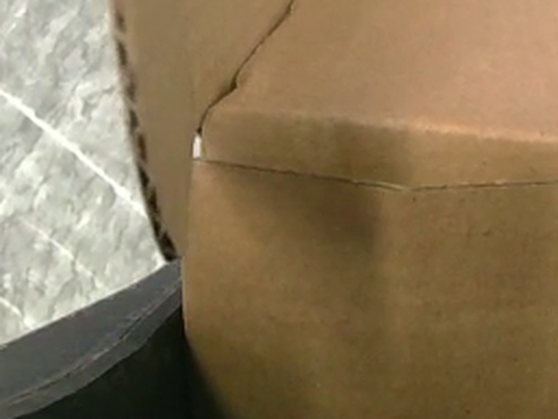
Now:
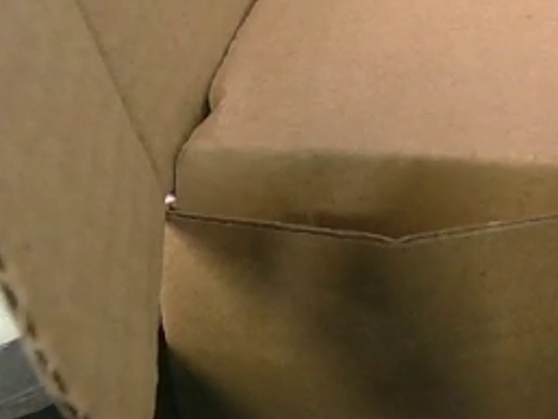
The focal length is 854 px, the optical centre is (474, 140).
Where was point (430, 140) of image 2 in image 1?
moved
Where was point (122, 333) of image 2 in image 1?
on the gripper
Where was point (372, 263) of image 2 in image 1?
moved
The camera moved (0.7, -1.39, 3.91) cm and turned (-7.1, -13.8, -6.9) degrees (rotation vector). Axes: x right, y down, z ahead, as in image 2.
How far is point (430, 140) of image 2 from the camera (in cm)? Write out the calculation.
Match in image 1: it moved, so can't triangulate
Depth by eye ≈ 9.1 cm
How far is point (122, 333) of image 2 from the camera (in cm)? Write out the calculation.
Match in image 1: it moves with the camera, so can't triangulate
Depth by eye ≈ 7.3 cm
